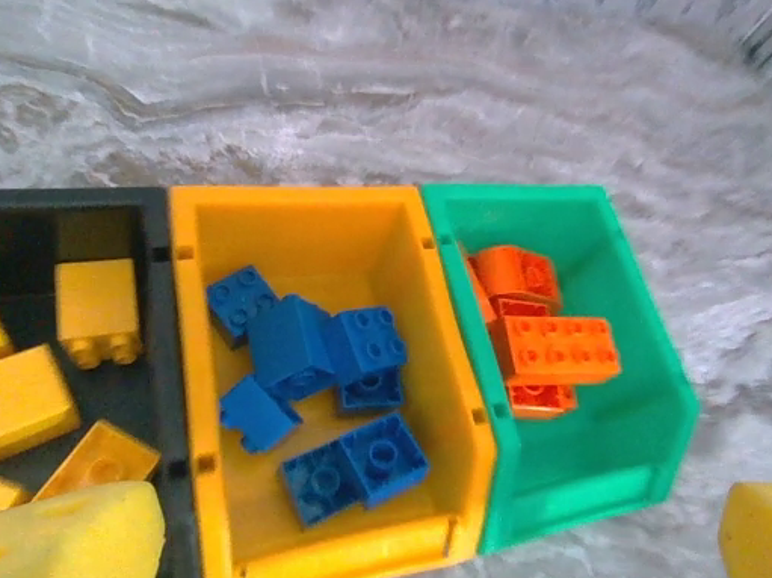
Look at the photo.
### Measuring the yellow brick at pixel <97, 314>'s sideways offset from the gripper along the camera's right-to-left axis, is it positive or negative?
positive

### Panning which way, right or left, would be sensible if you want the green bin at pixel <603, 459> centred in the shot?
right

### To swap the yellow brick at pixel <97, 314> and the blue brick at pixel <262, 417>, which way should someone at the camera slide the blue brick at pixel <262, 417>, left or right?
left

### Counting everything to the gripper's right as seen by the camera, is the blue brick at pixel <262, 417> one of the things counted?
no

